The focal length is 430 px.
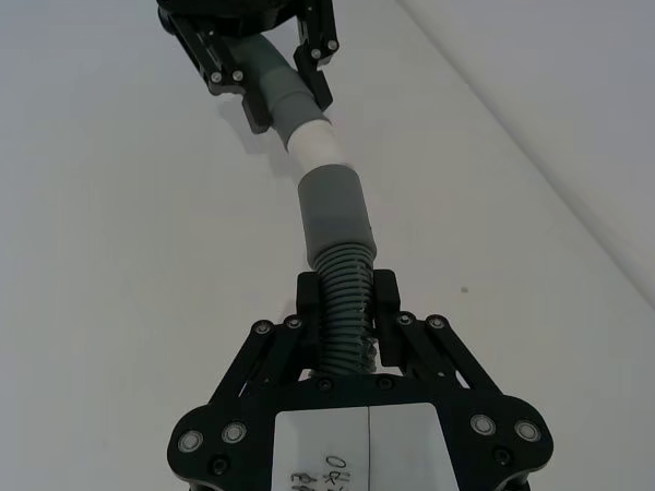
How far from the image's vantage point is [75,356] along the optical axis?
242 mm

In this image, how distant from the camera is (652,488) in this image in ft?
0.83

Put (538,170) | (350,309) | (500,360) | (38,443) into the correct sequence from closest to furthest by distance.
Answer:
(350,309)
(38,443)
(500,360)
(538,170)

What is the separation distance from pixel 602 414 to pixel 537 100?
27.8 centimetres

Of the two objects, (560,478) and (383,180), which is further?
(383,180)

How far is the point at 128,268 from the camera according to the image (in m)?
0.27

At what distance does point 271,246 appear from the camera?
0.30m

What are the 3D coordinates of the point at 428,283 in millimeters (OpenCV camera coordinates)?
(71, 27, 302)

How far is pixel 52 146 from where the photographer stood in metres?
0.31

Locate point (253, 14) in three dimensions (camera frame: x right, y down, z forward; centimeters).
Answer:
(-3.3, -10.3, 18.9)

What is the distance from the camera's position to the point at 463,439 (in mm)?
103

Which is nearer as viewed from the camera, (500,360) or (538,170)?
(500,360)

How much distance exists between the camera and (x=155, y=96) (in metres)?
0.35

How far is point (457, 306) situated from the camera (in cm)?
29.7

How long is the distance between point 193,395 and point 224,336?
3.8 cm

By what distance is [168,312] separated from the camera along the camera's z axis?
26.3 cm

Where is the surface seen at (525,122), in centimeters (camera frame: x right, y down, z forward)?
(19.1, -11.8, 40.8)

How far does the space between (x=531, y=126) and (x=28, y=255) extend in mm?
424

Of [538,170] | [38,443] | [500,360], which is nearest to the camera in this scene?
[38,443]

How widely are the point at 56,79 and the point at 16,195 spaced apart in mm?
117

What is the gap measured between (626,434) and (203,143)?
1.164 feet

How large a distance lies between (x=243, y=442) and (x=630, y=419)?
0.28 metres

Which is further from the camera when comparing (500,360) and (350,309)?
(500,360)
